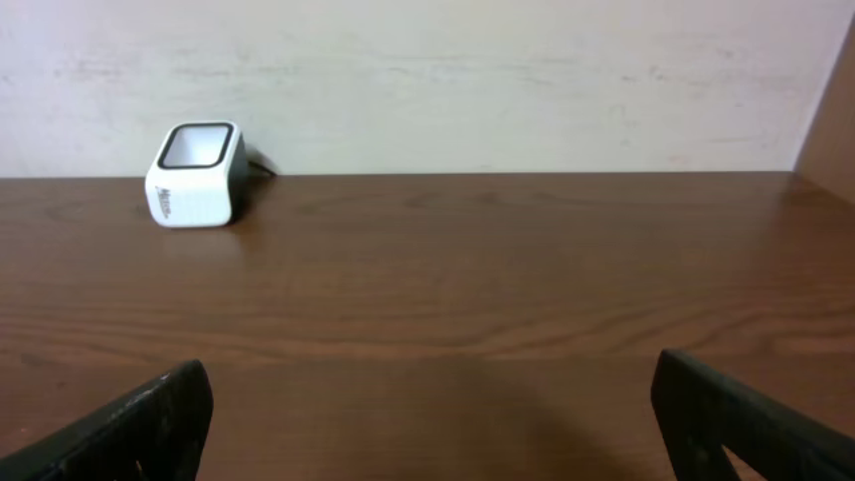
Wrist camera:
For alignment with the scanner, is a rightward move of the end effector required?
no
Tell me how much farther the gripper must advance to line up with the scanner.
0.370 meters
